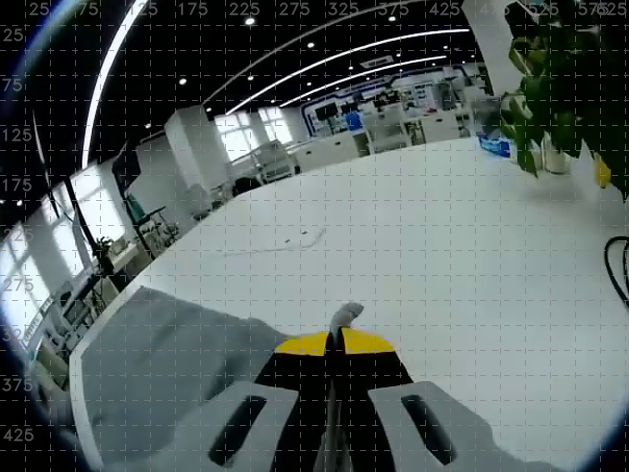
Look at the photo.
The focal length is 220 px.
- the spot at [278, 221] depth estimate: 21 inches
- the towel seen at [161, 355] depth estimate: 9 inches
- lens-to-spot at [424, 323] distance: 6 inches
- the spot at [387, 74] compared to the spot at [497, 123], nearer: the spot at [497, 123]
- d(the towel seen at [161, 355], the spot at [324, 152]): 108 inches
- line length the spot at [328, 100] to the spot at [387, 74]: 76 inches
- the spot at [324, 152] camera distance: 104 inches
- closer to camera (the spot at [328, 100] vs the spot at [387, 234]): the spot at [387, 234]
